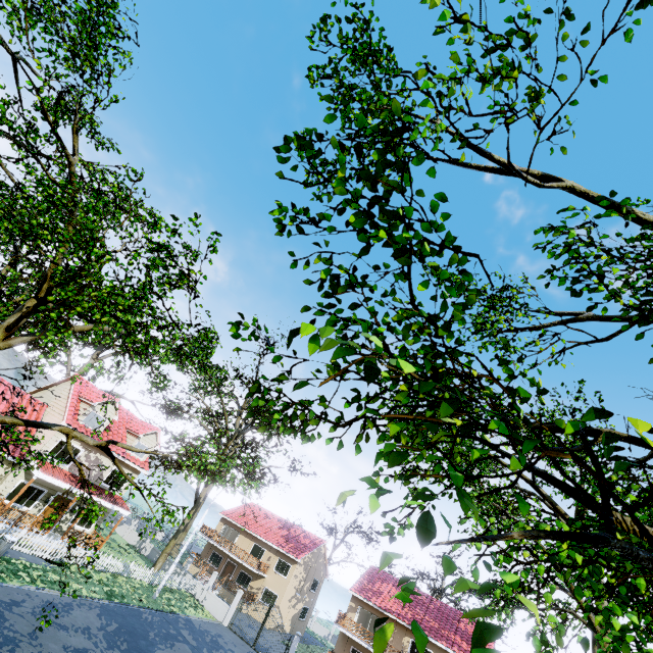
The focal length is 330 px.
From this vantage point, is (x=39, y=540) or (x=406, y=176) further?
(x=39, y=540)

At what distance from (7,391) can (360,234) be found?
101 ft

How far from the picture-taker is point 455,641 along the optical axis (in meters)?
30.1

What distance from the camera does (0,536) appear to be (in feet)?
59.1

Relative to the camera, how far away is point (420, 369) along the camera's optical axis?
2812mm

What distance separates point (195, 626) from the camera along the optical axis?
2350 centimetres

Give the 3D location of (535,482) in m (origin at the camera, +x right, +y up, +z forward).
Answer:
(20.00, -14.91, 31.30)

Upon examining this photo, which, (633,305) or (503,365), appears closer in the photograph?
(503,365)

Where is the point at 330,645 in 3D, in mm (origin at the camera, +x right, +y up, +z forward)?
(493, -44037, 45094)

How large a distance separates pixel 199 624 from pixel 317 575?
2295 centimetres

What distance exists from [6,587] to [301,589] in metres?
33.7

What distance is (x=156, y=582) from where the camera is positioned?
87.4 feet

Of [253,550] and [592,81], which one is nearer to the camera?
[592,81]

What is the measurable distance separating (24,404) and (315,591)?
40.5 m

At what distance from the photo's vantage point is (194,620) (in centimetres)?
2461

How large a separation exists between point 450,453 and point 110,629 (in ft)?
75.8

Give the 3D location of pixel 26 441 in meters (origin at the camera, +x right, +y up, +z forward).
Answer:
(-8.74, -3.34, 9.50)

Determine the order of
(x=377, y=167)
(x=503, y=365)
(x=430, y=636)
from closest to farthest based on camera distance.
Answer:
(x=377, y=167)
(x=503, y=365)
(x=430, y=636)

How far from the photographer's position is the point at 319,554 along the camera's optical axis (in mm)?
42781

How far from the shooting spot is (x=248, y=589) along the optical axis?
3794 centimetres

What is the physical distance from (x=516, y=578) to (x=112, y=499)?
32.0 metres

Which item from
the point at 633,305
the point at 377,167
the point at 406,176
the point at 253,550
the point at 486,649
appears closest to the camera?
the point at 486,649

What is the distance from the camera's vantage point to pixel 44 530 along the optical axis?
21.1 m
